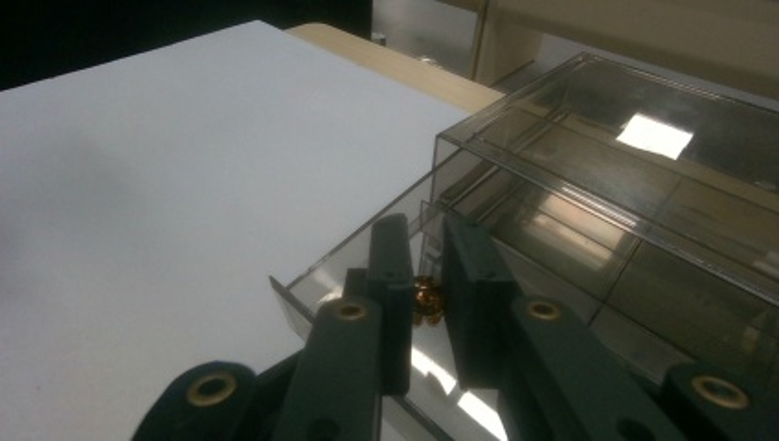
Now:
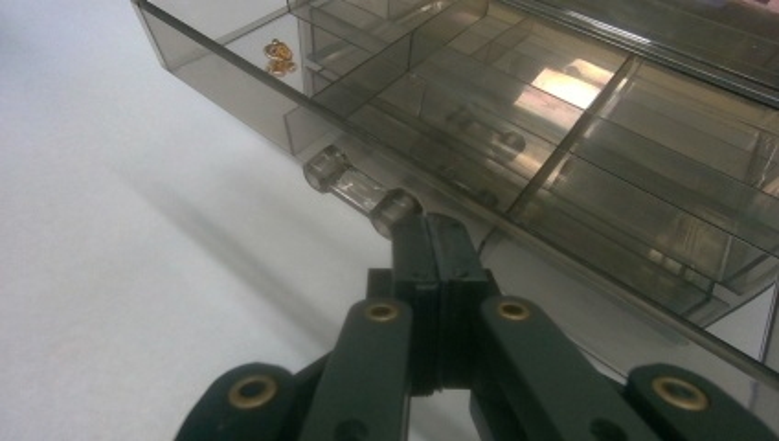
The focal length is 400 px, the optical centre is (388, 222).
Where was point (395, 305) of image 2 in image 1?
on the gripper
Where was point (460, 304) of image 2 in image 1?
on the gripper
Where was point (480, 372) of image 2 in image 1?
on the gripper
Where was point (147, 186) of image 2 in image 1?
hidden
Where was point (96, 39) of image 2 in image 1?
[197, 185]
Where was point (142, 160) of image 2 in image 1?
[243, 350]
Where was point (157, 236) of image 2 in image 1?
out of view
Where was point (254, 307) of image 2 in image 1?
out of view
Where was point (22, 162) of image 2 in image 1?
[123, 349]
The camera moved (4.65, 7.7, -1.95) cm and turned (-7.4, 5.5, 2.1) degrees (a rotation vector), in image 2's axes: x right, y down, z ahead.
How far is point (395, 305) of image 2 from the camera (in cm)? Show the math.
Match in image 1: it moves with the camera, so can't triangulate
Depth ≈ 7.3 cm
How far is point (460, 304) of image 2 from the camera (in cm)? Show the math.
Match in image 1: it moves with the camera, so can't triangulate
Depth ≈ 7.8 cm
